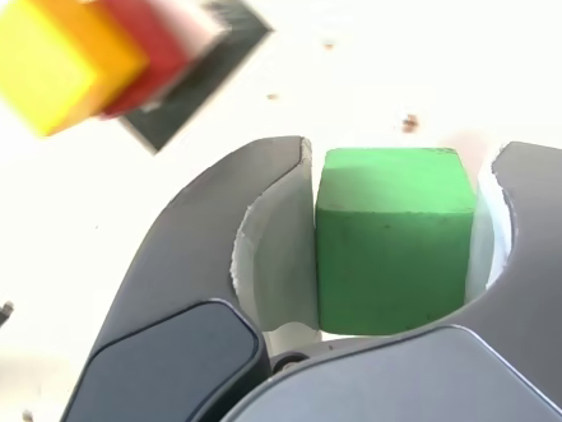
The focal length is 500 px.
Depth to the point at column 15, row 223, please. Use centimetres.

31.9

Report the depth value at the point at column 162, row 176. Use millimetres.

284

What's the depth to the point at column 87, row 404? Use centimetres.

6.5

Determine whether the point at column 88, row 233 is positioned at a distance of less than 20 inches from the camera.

yep

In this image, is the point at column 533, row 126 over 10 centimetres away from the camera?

yep

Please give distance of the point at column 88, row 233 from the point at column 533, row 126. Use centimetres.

25.8

